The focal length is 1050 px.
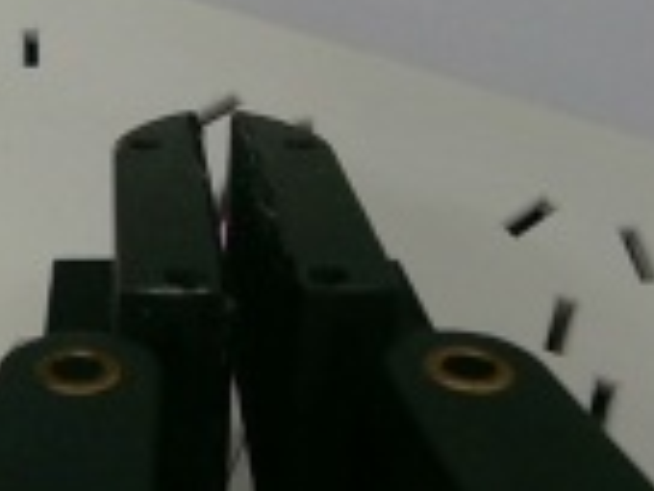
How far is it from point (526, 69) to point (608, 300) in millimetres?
66

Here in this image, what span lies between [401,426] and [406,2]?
0.14 m

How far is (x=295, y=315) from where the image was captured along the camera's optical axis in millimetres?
77

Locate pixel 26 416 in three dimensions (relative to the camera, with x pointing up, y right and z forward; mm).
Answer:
(-11, -19, 64)

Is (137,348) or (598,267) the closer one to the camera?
(137,348)

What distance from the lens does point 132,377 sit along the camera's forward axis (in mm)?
69

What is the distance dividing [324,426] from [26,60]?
0.306ft

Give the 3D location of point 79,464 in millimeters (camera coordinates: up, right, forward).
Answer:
(-13, -14, 61)

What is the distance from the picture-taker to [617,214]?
0.14 m

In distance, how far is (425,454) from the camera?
68 millimetres

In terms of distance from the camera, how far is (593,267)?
0.14 m

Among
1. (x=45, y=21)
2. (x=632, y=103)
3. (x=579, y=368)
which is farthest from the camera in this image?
(x=632, y=103)

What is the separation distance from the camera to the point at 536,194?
0.14m

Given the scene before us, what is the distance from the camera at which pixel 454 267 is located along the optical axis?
137 mm

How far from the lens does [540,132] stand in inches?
5.95

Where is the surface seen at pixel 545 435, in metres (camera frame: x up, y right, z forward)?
(-0.011, 0.013, 0.068)

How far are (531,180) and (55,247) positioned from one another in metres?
0.06

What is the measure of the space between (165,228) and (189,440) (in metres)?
0.02

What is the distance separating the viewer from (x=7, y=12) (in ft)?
0.50

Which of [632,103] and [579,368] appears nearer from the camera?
[579,368]

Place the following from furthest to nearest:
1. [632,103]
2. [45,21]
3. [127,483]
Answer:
[632,103] → [45,21] → [127,483]

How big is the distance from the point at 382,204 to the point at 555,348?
27 millimetres

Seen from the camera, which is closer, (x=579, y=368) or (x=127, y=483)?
(x=127, y=483)
